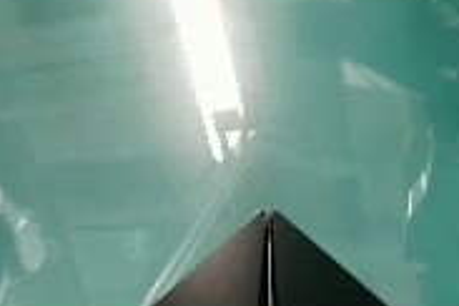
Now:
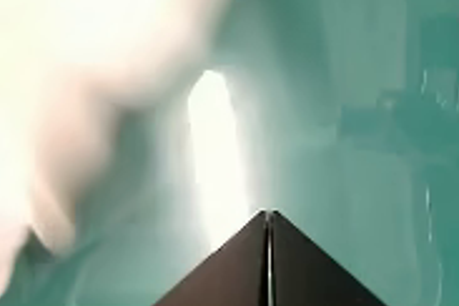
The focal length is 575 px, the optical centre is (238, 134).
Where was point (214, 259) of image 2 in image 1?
on the gripper
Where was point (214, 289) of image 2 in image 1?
on the gripper
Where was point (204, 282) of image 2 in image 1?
on the gripper
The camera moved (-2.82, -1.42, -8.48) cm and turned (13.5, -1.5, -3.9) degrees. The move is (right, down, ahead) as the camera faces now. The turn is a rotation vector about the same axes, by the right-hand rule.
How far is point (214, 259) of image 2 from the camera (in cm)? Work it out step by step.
Same point in image 1: it moves with the camera, so can't triangulate
Depth ≈ 15.4 cm
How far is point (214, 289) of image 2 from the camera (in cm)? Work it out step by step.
Same point in image 1: it moves with the camera, so can't triangulate
Depth ≈ 13.6 cm
